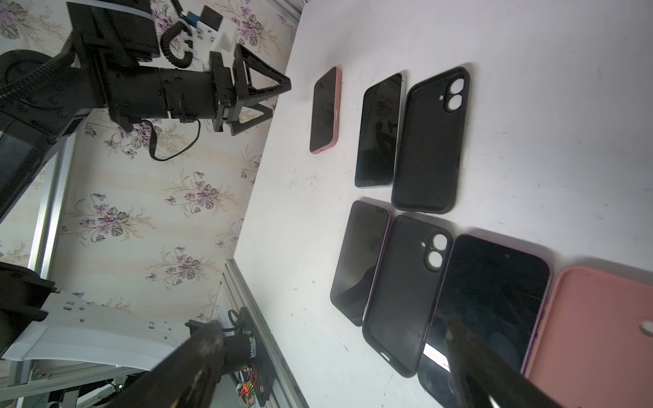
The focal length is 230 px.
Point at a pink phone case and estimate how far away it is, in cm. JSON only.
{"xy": [590, 364], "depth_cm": 15.2}
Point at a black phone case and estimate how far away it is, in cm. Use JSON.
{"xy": [425, 187], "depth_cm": 26.0}
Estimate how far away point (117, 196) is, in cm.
55.6
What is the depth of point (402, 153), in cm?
29.2
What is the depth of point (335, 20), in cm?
48.9
